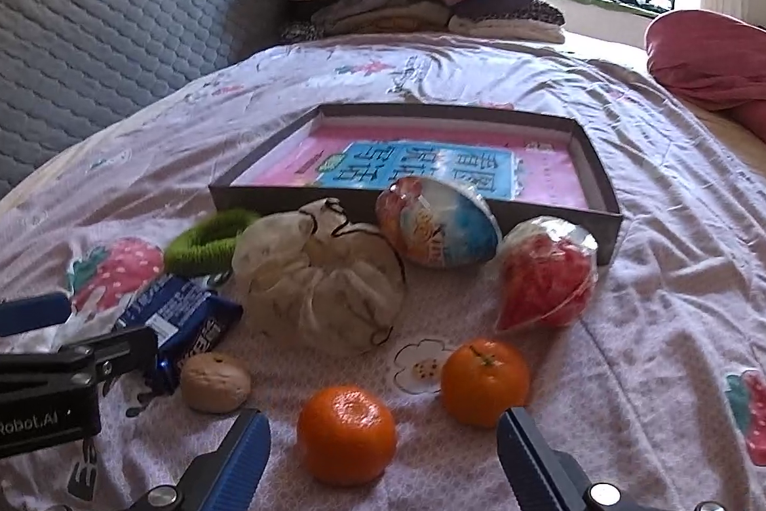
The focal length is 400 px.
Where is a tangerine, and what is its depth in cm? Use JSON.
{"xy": [347, 431], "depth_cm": 14.3}
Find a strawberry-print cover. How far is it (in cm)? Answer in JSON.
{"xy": [725, 275], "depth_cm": 21.5}
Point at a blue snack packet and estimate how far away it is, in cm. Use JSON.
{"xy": [187, 316], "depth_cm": 19.8}
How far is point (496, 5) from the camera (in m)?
0.964
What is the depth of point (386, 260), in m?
0.206
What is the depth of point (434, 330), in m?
0.202
